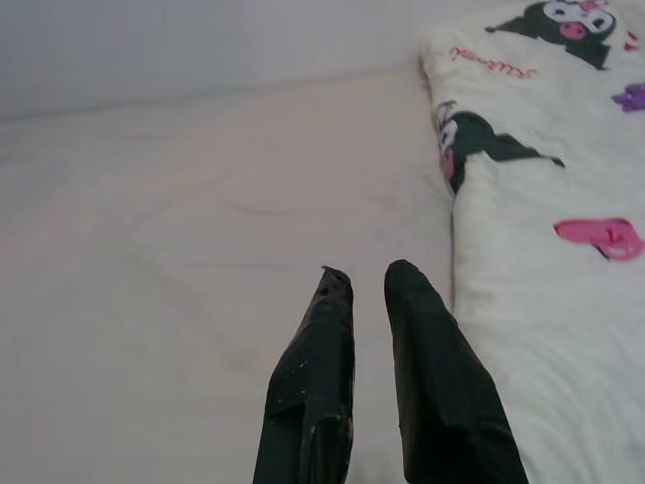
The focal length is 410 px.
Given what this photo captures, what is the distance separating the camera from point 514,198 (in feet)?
1.383

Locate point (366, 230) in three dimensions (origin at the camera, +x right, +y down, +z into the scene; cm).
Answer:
(4.7, -1.5, 49.7)

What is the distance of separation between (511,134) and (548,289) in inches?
10.17

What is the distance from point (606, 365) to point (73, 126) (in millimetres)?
1023

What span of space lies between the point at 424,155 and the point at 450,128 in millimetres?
60

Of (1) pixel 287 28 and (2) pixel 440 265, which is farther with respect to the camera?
(1) pixel 287 28

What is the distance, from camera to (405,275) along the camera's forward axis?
0.094 metres

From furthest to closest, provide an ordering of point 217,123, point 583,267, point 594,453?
point 217,123, point 583,267, point 594,453

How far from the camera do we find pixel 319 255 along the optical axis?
1.569 feet

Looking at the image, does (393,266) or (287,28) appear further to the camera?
(287,28)

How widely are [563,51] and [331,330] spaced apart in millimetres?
767

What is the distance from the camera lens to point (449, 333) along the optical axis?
7.3 centimetres

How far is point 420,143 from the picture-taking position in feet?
2.051

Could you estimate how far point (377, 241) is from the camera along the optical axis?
47.7 cm

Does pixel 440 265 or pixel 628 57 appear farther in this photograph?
pixel 628 57

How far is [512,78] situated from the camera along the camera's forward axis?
62.7 cm

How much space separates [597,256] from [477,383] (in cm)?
34.6

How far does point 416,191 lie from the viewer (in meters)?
0.537

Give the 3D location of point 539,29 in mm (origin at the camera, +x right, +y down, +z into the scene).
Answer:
(360, -361, 700)

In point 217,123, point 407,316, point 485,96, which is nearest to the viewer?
point 407,316

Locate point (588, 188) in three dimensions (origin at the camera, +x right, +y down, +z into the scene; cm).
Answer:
(26.6, -5.6, 42.2)

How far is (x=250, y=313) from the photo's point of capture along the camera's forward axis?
1.402 ft

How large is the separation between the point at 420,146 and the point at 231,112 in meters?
0.414
